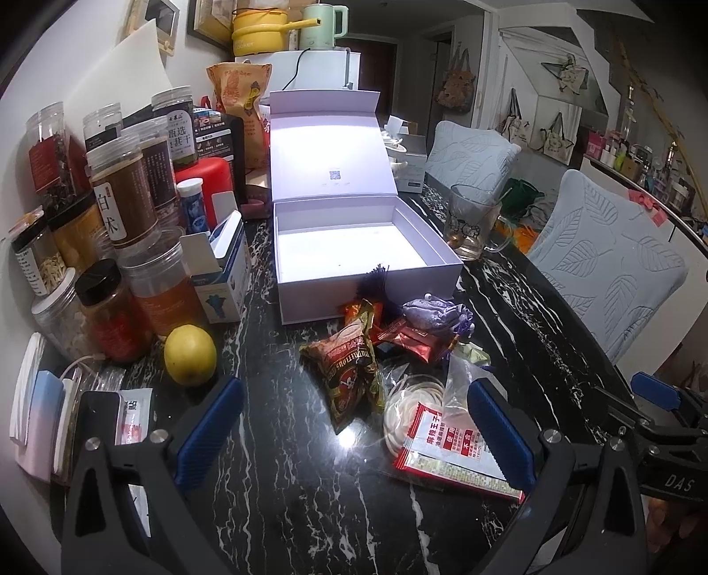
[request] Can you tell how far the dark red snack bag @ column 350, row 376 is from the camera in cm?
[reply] It's 20.3 cm away.
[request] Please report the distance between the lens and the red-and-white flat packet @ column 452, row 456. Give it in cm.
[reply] It's 17.8 cm away.
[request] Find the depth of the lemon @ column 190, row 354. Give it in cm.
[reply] Somewhere near 20.8 cm.
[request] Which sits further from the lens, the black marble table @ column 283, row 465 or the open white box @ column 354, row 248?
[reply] The open white box.
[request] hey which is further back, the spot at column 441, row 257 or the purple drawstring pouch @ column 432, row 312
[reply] My answer is the spot at column 441, row 257.
